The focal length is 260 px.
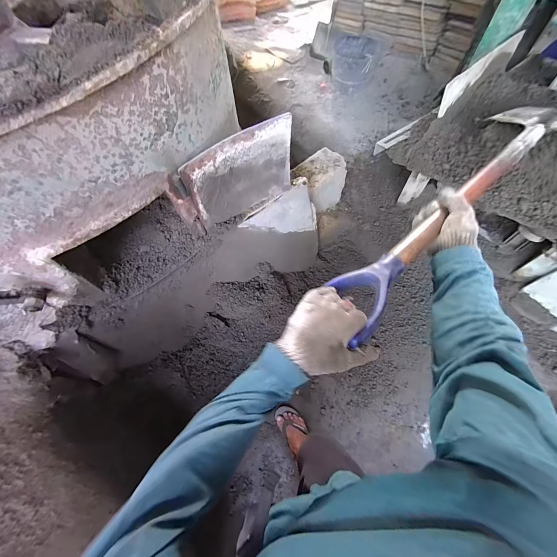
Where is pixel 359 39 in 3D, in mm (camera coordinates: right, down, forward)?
(523, -1543, 1708)

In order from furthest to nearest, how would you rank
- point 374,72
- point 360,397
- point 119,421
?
1. point 374,72
2. point 360,397
3. point 119,421

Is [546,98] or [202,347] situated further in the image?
[202,347]

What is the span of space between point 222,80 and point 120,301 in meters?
0.80

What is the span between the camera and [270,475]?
3.608 feet

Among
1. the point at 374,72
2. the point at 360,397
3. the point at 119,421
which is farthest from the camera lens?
the point at 374,72

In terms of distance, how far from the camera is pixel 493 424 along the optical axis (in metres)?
0.23

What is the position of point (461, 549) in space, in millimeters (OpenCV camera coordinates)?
(105, 156, 152)

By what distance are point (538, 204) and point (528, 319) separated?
78.6 centimetres

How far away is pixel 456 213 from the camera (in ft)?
1.53

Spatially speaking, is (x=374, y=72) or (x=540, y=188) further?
(x=374, y=72)

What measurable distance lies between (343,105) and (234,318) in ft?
5.19

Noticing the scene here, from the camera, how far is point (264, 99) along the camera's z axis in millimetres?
1920

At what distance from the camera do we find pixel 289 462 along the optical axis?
111.1 cm

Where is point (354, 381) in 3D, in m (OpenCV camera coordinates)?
(0.363, 0.493, 1.261)

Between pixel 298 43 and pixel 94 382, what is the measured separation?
2575 millimetres

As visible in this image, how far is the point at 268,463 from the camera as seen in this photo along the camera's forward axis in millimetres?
1115

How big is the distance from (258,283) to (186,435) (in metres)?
0.94

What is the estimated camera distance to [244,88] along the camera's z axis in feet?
6.24

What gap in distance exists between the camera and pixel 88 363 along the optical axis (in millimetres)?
931

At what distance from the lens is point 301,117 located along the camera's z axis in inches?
71.71

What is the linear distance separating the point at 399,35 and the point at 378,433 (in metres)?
2.27

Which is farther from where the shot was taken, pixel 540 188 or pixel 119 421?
pixel 119 421
